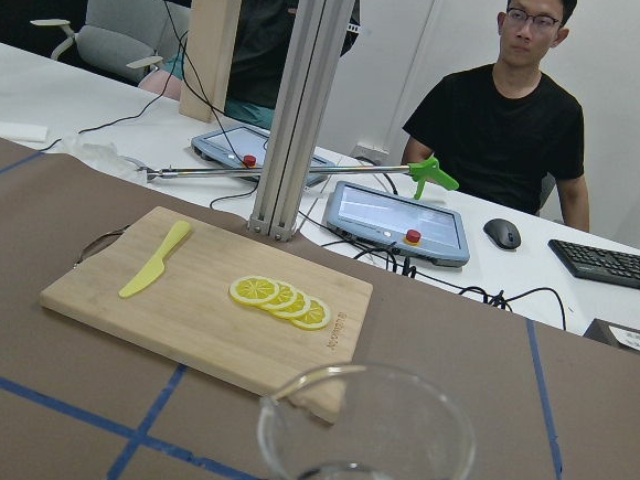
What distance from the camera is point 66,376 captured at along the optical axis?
47.6cm

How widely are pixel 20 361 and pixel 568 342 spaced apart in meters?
0.685

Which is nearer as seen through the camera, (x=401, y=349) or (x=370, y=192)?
(x=401, y=349)

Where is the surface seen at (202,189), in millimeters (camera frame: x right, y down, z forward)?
(-245, -106, 1057)

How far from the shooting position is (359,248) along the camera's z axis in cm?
100.4

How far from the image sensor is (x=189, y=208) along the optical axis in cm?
77.5

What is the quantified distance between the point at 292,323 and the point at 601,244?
1.066 metres

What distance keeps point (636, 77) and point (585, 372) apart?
7.031ft

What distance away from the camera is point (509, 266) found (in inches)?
43.78

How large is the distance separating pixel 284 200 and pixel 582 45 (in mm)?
2146

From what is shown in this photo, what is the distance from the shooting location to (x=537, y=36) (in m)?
1.431

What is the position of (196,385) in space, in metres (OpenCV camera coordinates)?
(-0.122, 0.144, 0.505)

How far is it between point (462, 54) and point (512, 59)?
3.128ft

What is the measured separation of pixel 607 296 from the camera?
1106 millimetres

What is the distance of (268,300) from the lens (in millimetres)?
600

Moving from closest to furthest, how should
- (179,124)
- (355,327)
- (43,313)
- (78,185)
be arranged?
(43,313), (355,327), (78,185), (179,124)

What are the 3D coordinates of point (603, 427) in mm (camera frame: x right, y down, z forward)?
(329, 218, 601)

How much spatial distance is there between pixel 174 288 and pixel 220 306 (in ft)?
0.189

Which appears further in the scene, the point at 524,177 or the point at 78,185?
the point at 524,177

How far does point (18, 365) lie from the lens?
472 mm

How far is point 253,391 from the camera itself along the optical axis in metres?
0.512

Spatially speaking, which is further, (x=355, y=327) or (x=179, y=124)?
(x=179, y=124)

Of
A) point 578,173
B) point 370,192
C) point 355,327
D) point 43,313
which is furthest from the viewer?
point 578,173
